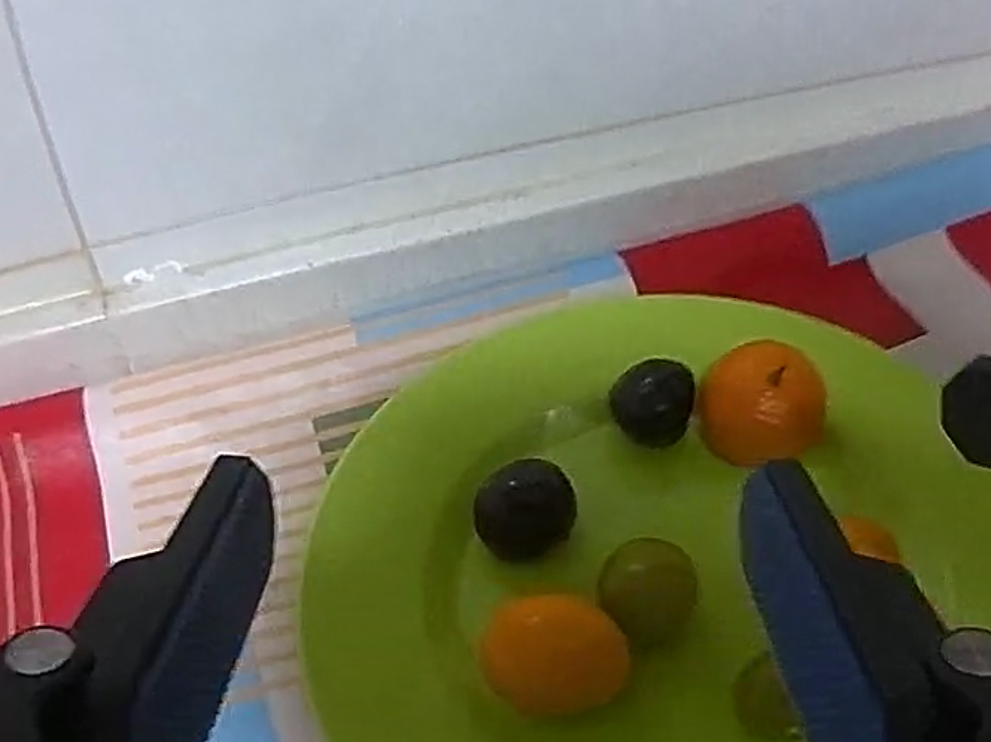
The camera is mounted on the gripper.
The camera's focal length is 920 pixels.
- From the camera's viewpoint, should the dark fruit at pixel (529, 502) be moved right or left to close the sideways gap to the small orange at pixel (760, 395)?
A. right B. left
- A.
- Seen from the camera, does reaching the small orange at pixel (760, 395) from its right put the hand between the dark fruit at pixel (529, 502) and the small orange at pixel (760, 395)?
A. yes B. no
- B.
